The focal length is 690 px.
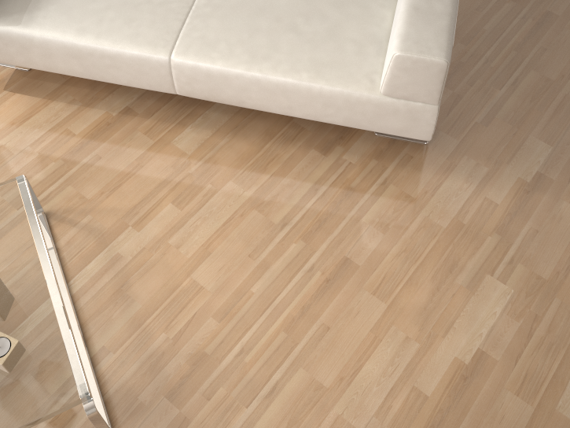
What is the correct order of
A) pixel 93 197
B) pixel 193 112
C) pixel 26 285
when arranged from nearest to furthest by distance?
pixel 26 285 < pixel 93 197 < pixel 193 112

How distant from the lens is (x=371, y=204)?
2.35 meters

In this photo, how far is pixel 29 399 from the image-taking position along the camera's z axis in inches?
70.3

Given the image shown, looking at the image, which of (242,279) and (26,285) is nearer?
(26,285)

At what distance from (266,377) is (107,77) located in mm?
1131

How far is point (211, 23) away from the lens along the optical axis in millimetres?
2264

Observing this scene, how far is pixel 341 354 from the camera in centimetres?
209

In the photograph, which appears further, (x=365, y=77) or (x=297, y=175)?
(x=297, y=175)

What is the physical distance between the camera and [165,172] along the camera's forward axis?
2.43 metres

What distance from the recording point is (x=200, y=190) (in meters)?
2.40

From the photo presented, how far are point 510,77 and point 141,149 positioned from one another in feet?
4.76

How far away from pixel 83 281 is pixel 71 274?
0.05 metres

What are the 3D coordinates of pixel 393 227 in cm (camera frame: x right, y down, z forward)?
(36, 4, 231)

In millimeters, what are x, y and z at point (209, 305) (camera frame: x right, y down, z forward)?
(-229, 273, 2176)

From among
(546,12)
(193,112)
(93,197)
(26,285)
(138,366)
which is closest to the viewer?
(26,285)

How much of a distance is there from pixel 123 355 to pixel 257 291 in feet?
1.41

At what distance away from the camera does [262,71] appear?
217 cm

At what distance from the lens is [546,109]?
2.56 metres

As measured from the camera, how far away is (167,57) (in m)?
2.22

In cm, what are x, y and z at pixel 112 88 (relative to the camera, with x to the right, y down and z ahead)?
(-67, -48, 264)

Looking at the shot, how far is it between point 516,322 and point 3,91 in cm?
201

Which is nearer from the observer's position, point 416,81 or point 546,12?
point 416,81

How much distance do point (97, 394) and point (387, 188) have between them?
1.11 meters
